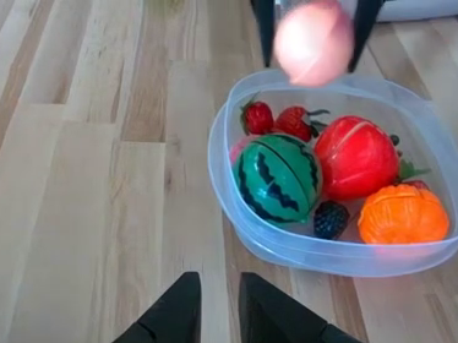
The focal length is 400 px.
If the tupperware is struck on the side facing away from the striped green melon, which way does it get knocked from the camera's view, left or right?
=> Left
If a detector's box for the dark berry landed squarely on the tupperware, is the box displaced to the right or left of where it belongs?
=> Right
